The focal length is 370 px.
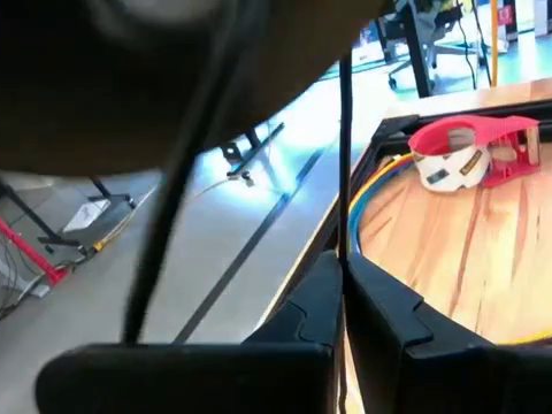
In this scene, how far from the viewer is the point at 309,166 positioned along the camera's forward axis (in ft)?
7.936

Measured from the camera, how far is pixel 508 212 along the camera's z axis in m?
0.360

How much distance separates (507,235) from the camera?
340 mm

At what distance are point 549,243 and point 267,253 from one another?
61.91 inches

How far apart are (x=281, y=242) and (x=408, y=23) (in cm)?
128.4

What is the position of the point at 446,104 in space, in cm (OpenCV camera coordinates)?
(27.6, -16.6, 58.3)

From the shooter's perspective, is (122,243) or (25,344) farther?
(122,243)

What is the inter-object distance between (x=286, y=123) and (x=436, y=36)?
1.327 m

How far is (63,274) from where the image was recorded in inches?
101.39

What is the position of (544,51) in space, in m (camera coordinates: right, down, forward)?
(1.718, -0.999, 2.259)

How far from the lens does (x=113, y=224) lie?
2857mm

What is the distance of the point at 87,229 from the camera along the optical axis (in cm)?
277.1

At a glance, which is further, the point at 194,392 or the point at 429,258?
the point at 429,258

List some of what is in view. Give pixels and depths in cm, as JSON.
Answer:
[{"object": "red tape dispenser", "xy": [468, 150], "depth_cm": 38.5}]

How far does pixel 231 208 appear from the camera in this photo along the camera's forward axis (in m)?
2.373

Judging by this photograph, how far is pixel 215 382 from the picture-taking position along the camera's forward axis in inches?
1.39

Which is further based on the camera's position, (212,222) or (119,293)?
(212,222)

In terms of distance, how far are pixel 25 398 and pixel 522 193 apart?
6.933 feet
